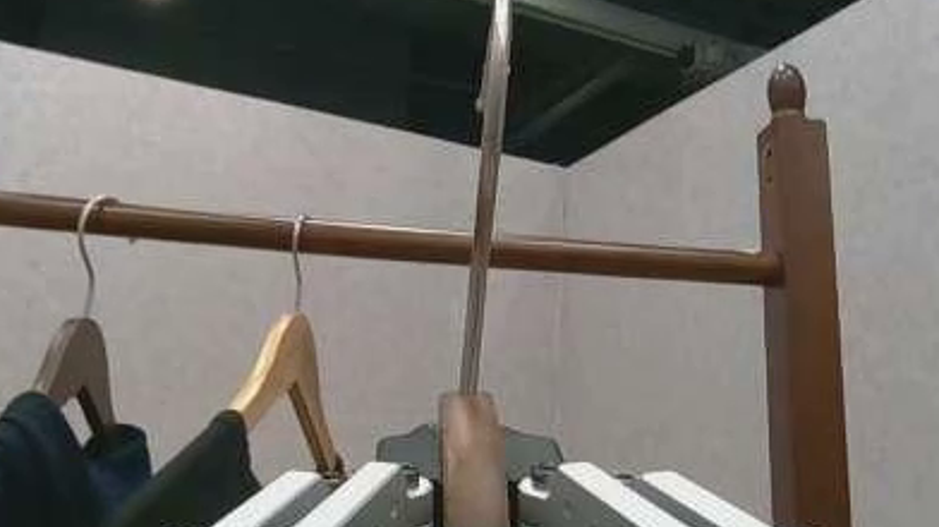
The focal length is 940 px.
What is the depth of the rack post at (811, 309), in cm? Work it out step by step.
Physical size ≈ 4.6 cm
Edges: (765, 313), (837, 308)
Size in the image = sqrt((837 - 765)^2 + (313 - 308)^2) = 72 px
Distance from the camera = focal length * physical size / size in the image = 940 * 4.6 / 72 = 60.1 cm
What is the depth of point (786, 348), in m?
0.613
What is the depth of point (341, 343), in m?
2.324
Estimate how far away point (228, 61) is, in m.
5.742
